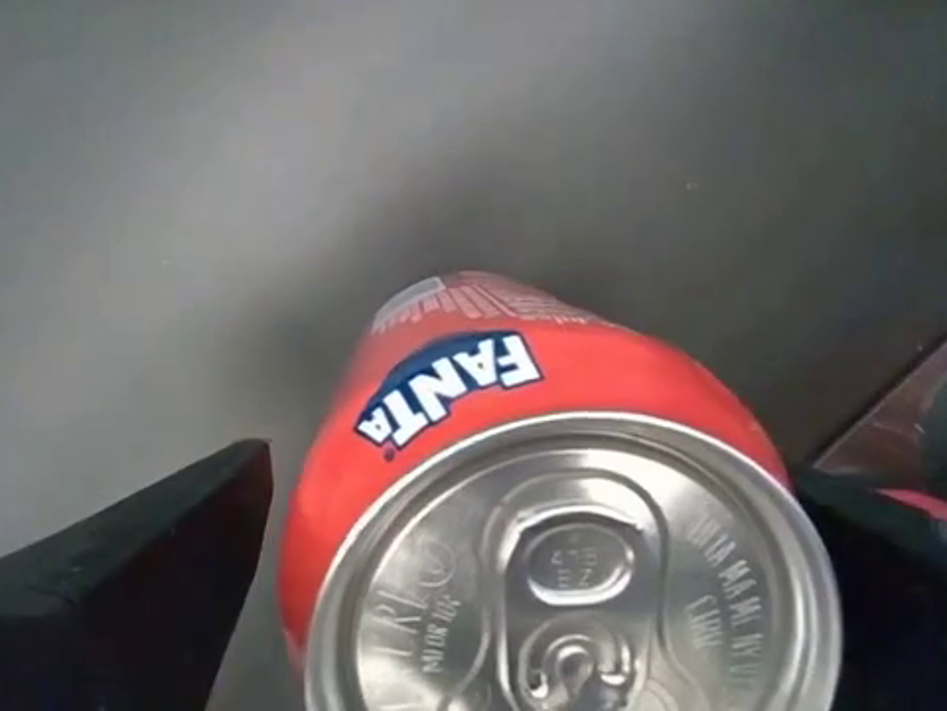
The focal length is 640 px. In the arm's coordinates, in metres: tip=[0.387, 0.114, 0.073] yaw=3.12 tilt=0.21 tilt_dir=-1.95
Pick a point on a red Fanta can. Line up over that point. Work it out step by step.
Red Fanta can: pixel (559, 534)
Spot straight below the gripper: (493, 472)
Gap right in the image ≈ 0.000 m
Gap up in the image ≈ 0.008 m (measured in the arm's xy plane; from this camera angle, the point appears below the landing spot)
Image right, in the arm's axes = (cos(yaw), sin(yaw)) = (cos(3.12), sin(3.12)) = (-1.000, 0.022)
Image up, in the arm's axes = (-sin(yaw), cos(yaw)) = (-0.022, -1.000)
Move = gap right × image right + gap up × image up = 0.000 × (-1.000, 0.022) + 0.008 × (-0.022, -1.000) = (0.000, -0.008) m
Target = tip + move = (0.387, 0.114) + (0.000, -0.008) = (0.387, 0.106) m
Distance to move = √(0.000² + (-0.008)²) = 0.008 m
Lined up before moving (within 0.02 m)? 0.008 < 0.02, so yes
